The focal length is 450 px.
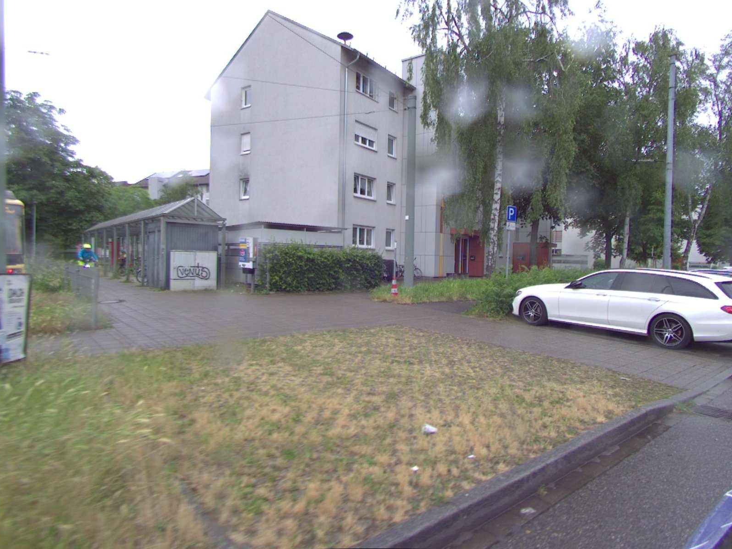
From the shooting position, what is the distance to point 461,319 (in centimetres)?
1089

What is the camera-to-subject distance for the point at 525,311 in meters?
11.1

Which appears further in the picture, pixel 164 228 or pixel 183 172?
pixel 183 172

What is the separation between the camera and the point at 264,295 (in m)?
14.5

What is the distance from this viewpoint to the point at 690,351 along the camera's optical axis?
818 centimetres

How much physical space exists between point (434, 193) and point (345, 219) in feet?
19.9

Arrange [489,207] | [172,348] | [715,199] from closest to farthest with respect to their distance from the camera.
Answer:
[172,348] < [489,207] < [715,199]

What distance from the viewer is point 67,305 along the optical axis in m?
8.43

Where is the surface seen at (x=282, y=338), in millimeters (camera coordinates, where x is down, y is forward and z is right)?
(1069, 7940, -1448)

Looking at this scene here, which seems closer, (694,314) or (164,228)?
(694,314)

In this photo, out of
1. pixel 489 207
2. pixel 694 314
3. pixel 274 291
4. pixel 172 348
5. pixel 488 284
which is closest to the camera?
pixel 172 348

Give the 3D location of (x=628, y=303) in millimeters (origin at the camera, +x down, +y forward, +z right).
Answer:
(569, 9261, 5417)

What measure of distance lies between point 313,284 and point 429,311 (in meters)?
5.73

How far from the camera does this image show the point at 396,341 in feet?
26.1

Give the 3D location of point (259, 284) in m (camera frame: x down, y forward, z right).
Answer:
(0.32, 15.76, -3.68)

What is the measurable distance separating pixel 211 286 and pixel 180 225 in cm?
233

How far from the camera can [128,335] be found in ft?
26.1

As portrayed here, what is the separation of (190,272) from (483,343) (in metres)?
11.7

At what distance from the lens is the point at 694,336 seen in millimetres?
8392

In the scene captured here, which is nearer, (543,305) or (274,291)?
(543,305)

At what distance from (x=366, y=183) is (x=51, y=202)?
80.1 ft

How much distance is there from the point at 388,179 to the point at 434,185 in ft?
8.93

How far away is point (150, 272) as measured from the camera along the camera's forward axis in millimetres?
17513
